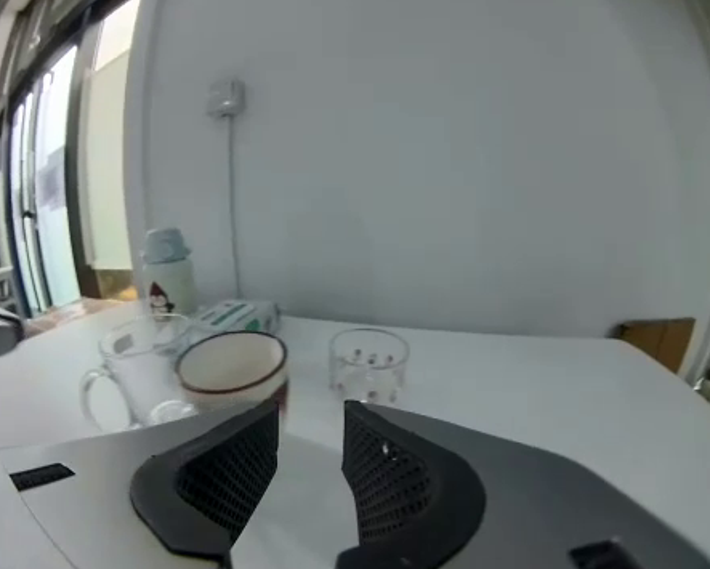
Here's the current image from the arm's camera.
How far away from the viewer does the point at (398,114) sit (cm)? 43.7 centimeters
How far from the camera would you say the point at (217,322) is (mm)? 284 millimeters
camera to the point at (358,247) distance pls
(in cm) 51.0 centimeters
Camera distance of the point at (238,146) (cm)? 47.1 centimeters
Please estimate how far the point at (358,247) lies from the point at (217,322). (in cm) 32.2 centimeters
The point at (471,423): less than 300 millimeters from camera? yes
